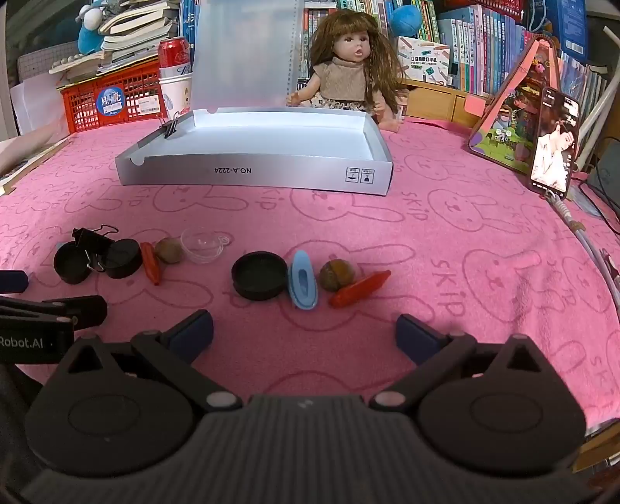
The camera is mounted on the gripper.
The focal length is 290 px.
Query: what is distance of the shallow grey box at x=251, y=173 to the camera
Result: 268 mm
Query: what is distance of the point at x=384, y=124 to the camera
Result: 461 mm
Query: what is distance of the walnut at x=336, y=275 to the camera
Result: 172 mm
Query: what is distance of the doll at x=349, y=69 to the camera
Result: 453 mm
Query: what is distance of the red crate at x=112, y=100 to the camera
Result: 538 mm
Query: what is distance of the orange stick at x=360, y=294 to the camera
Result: 169 mm
